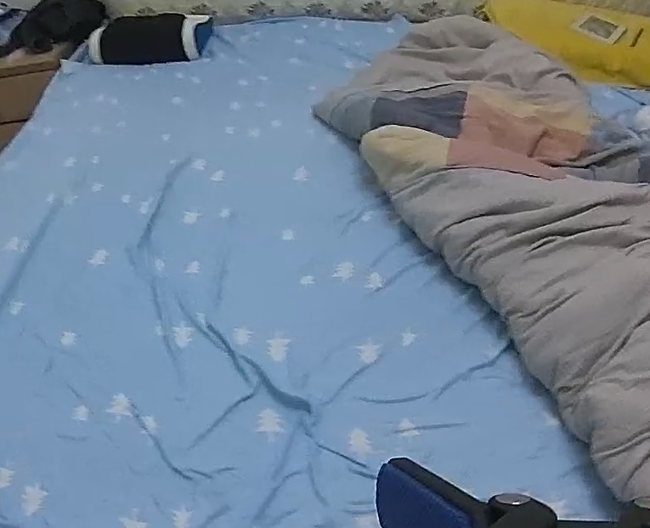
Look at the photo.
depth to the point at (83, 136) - 1.17 m
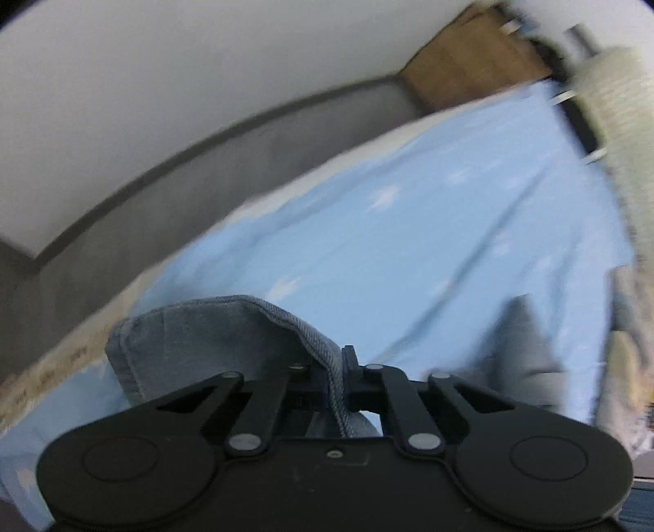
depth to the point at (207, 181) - 0.82 m
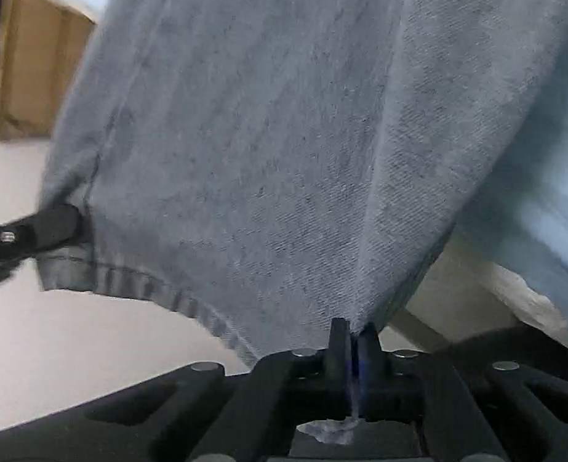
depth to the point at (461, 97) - 0.12 m
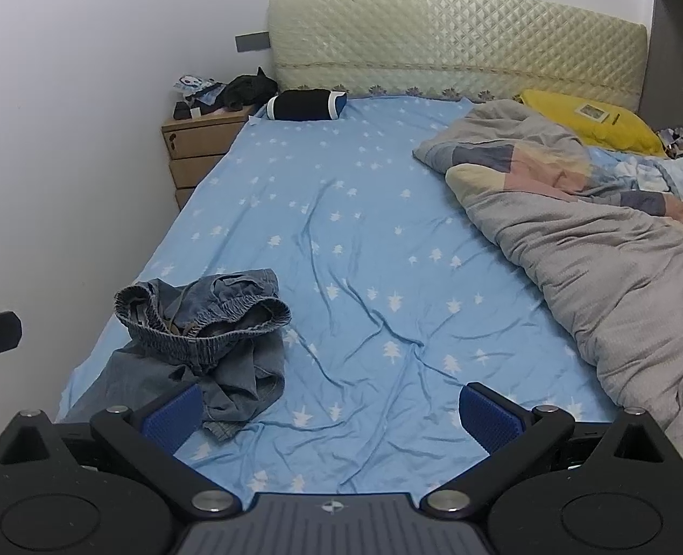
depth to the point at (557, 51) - 1.29 m
